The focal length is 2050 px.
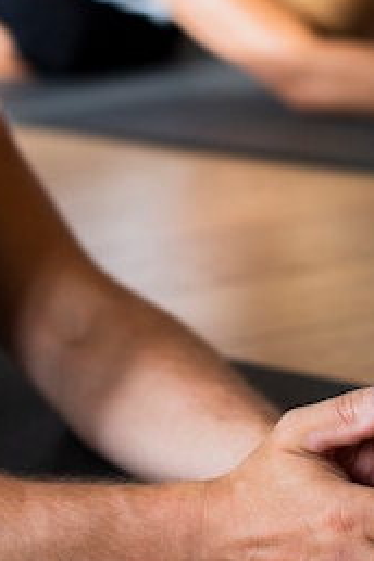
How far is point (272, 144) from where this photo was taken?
2.84 meters

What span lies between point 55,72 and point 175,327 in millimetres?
1885

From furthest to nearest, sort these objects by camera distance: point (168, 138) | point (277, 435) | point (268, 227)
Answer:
1. point (168, 138)
2. point (268, 227)
3. point (277, 435)

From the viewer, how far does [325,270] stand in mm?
2253

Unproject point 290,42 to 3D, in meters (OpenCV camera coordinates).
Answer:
(0.14, -0.32, 2.76)

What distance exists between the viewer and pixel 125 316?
1570 mm

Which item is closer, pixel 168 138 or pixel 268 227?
pixel 268 227

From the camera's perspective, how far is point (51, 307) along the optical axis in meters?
1.59

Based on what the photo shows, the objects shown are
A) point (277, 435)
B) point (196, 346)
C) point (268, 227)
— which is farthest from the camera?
point (268, 227)

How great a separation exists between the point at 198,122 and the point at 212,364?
1500 mm

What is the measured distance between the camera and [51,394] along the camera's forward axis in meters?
1.60

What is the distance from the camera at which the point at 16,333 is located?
5.28 feet

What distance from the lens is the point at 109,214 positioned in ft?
8.43

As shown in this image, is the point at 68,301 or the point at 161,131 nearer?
the point at 68,301

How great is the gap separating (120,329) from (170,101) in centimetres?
165

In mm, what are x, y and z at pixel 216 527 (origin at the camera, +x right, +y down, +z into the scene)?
(17, 146, 1235)

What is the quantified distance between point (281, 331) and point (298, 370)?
0.14m

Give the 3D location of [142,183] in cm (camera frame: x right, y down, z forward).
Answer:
(-6, -13, 273)

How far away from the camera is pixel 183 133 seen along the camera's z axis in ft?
9.65

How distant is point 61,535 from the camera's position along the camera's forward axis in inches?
49.6

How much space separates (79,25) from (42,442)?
5.50 ft

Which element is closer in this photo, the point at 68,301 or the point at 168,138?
the point at 68,301

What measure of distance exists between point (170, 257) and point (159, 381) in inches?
33.4
